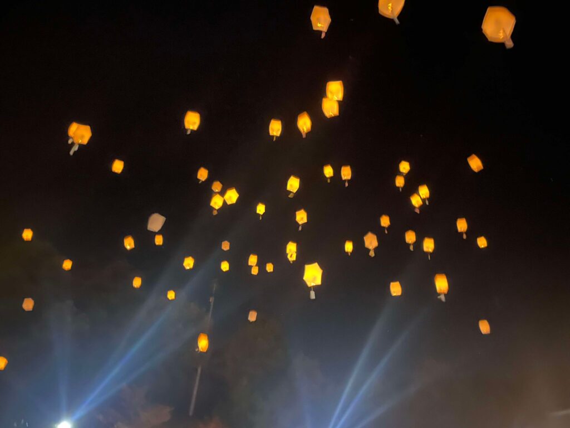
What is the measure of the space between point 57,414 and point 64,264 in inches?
154

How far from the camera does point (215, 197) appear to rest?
30.1 feet

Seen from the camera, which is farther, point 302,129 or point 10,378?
point 10,378

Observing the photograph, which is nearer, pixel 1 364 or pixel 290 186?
pixel 290 186

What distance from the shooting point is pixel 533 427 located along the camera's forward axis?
1216 centimetres

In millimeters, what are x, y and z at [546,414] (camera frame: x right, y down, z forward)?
(7373, 5646, 12086)

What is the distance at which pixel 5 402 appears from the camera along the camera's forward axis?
33.7ft

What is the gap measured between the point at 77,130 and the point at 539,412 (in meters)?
13.7

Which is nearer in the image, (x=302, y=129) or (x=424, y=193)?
(x=302, y=129)

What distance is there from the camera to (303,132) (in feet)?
21.5

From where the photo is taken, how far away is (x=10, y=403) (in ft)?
33.9

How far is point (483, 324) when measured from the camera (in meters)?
11.5

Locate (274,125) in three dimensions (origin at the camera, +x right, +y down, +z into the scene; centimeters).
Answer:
(-18, -145, 699)

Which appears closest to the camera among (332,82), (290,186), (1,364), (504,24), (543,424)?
(504,24)

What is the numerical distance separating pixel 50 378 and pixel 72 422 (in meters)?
1.39

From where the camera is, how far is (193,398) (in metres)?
13.4

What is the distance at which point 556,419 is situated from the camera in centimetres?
1200

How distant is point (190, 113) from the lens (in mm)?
6930

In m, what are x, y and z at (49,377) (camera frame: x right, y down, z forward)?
(-6.12, 4.25, 11.15)

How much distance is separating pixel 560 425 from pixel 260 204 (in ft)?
34.1

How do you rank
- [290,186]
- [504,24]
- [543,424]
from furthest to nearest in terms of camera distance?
1. [543,424]
2. [290,186]
3. [504,24]

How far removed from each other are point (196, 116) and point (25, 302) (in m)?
7.60

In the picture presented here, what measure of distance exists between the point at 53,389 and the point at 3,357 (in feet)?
5.20
